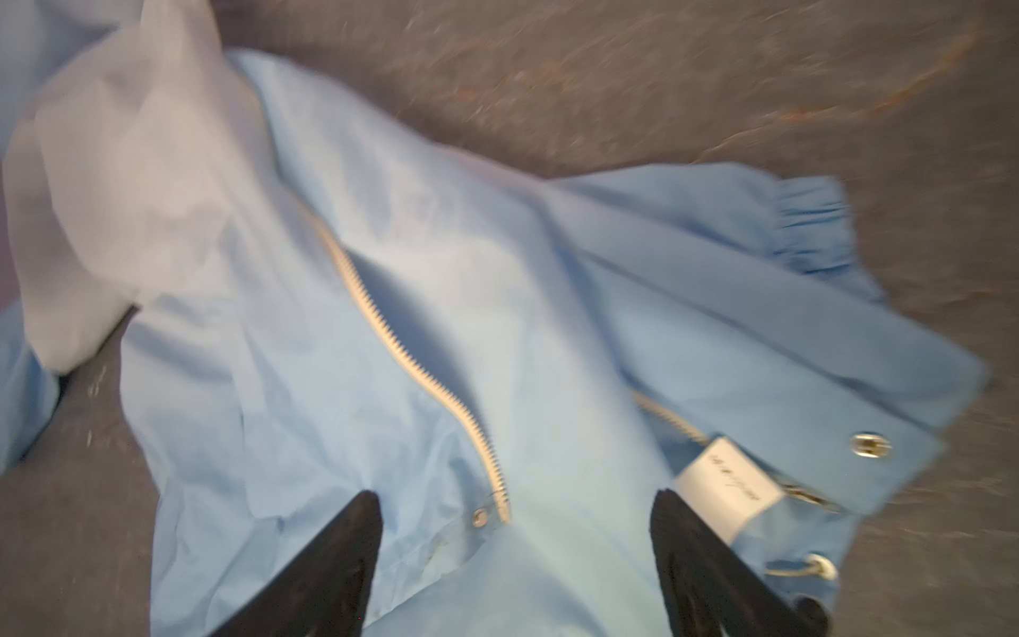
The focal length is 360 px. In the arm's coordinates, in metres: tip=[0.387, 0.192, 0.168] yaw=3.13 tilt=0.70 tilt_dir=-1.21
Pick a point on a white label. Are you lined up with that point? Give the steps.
White label: at (727, 491)
Where the gripper would land if lowered vertically: (567, 440)
Gap right in the picture: about 0.082 m
Gap up in the picture: about -0.025 m
Picture right, in the arm's axes = (cos(yaw), sin(yaw)) = (cos(3.13), sin(3.13)) = (-1.000, 0.012)
Picture up, in the arm's axes = (-sin(yaw), cos(yaw)) = (-0.012, -1.000)
Move = gap right * picture right + gap up * picture up = 0.082 * (-1.000, 0.012) + (-0.025) * (-0.012, -1.000) = (-0.082, 0.026) m
New position = tip + move = (0.387, 0.192) + (-0.082, 0.026) = (0.305, 0.218) m
Length of the move = sqrt((-0.082)^2 + 0.026^2) = 0.086 m
Lined up (within 0.02 m)? 0.086 >= 0.02, so no
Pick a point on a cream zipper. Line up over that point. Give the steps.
Cream zipper: at (407, 359)
Where the gripper would land if lowered vertically: (567, 440)
Gap right in the picture: about -0.088 m
Gap up in the picture: about 0.043 m
Picture right, in the arm's axes = (cos(yaw), sin(yaw)) = (cos(3.13), sin(3.13)) = (-1.000, 0.012)
Picture up, in the arm's axes = (-sin(yaw), cos(yaw)) = (-0.012, -1.000)
Move = gap right * picture right + gap up * picture up = -0.088 * (-1.000, 0.012) + 0.043 * (-0.012, -1.000) = (0.087, -0.044) m
New position = tip + move = (0.387, 0.192) + (0.087, -0.044) = (0.474, 0.148) m
Length of the move = sqrt(0.087^2 + (-0.044)^2) = 0.097 m
Lined up before moving (within 0.02 m)? 0.097 >= 0.02, so no
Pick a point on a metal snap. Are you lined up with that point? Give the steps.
Metal snap: at (871, 444)
Where the gripper would land if lowered vertically: (567, 440)
Gap right in the picture: about 0.143 m
Gap up in the picture: about 0.002 m
Picture right, in the arm's axes = (cos(yaw), sin(yaw)) = (cos(3.13), sin(3.13)) = (-1.000, 0.012)
Picture up, in the arm's axes = (-sin(yaw), cos(yaw)) = (-0.012, -1.000)
Move = gap right * picture right + gap up * picture up = 0.143 * (-1.000, 0.012) + 0.002 * (-0.012, -1.000) = (-0.143, 0.000) m
New position = tip + move = (0.387, 0.192) + (-0.143, 0.000) = (0.244, 0.192) m
Length of the move = sqrt((-0.143)^2 + 0.000^2) = 0.143 m
Lined up (within 0.02 m)? 0.143 >= 0.02, so no
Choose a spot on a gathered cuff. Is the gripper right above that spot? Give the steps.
Gathered cuff: at (804, 221)
Where the gripper would land if lowered vertically: (567, 440)
Gap right in the picture: about 0.141 m
Gap up in the picture: about 0.118 m
Picture right, in the arm's axes = (cos(yaw), sin(yaw)) = (cos(3.13), sin(3.13)) = (-1.000, 0.012)
Picture up, in the arm's axes = (-sin(yaw), cos(yaw)) = (-0.012, -1.000)
Move = gap right * picture right + gap up * picture up = 0.141 * (-1.000, 0.012) + 0.118 * (-0.012, -1.000) = (-0.142, -0.116) m
New position = tip + move = (0.387, 0.192) + (-0.142, -0.116) = (0.245, 0.076) m
Length of the move = sqrt((-0.142)^2 + (-0.116)^2) = 0.183 m
Lined up (within 0.02 m)? 0.183 >= 0.02, so no
